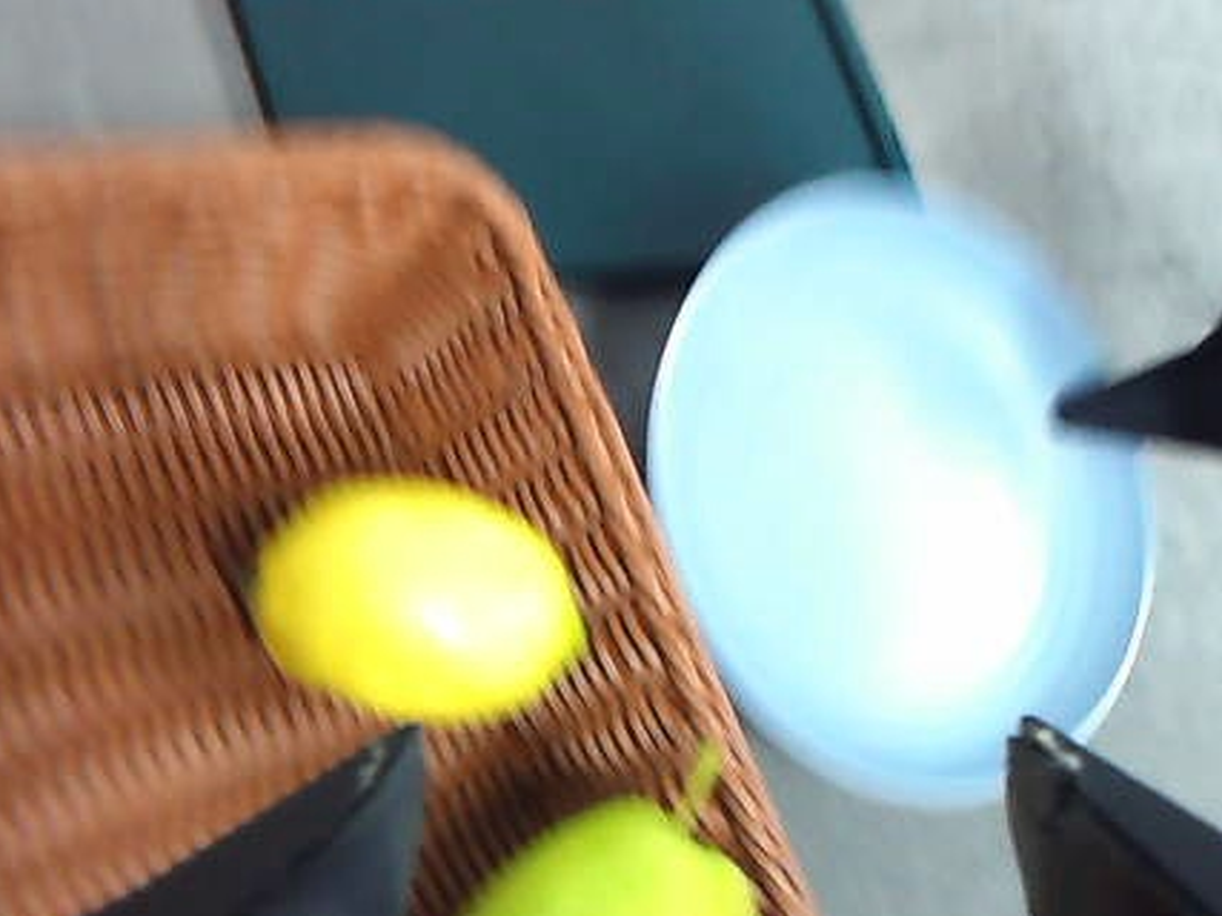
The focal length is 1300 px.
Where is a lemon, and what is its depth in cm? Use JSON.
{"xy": [407, 599], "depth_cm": 29.6}
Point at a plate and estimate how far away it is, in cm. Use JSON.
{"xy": [911, 559], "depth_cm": 48.1}
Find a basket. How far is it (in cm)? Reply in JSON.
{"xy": [78, 370], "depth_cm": 32.8}
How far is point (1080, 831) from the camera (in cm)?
11.2
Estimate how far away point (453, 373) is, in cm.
36.1
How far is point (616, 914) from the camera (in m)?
0.276
